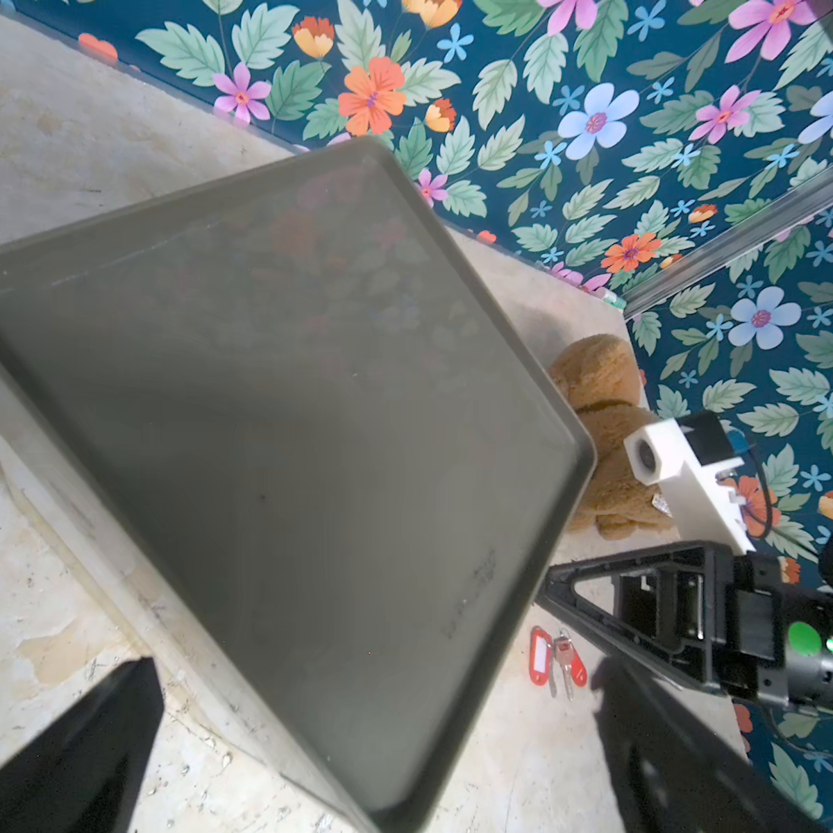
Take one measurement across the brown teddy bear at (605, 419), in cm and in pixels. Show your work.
Physical span ≈ 23.3 cm
Endpoints: (593, 336), (622, 537)
Span in pixels = sqrt((622 - 593)^2 + (537 - 336)^2) = 203 px
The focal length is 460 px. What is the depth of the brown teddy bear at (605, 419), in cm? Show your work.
Distance = focal length * physical span / span in pixels = 460 * 23.3 / 203 = 52.8 cm
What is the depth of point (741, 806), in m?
0.068
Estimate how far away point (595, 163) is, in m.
0.608
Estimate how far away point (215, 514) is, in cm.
14.6
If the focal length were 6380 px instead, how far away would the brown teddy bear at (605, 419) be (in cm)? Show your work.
Distance = focal length * physical span / span in pixels = 6380 * 23.3 / 203 = 732.3 cm
